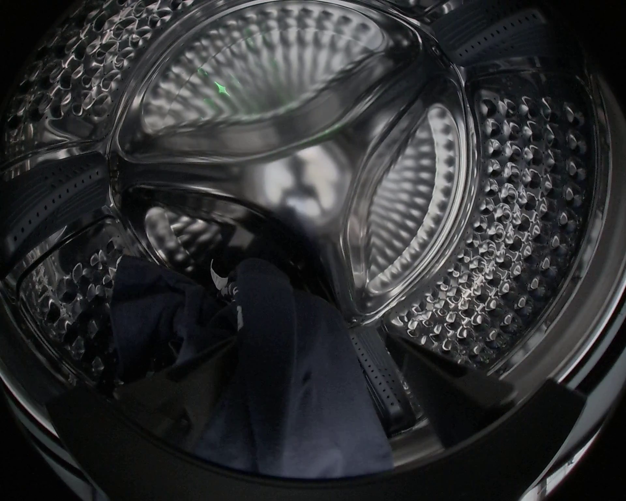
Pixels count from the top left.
distance camera to the point at (326, 104) - 4.4 inches.
extra camera distance the point at (380, 324) compared to the point at (165, 212) - 4.3 inches.
farther object (the point at (185, 184) | the point at (311, 107)) - The point at (185, 184).
direct distance the point at (165, 212)–the point at (185, 184) - 2.4 inches.
